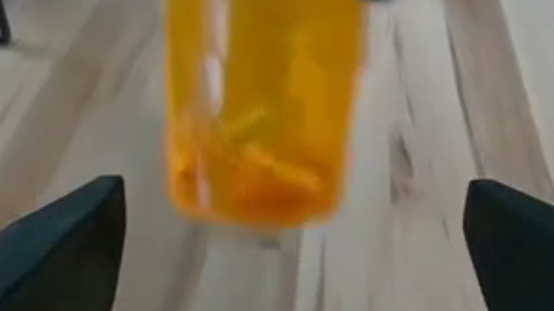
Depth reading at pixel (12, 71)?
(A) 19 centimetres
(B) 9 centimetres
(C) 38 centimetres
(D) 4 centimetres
C
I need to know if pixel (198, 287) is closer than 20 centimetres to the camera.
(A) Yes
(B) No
B
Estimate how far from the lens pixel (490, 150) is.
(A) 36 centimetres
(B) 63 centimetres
A
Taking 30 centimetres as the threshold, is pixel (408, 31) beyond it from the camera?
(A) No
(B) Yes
B
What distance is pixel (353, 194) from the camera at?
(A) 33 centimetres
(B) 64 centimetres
A
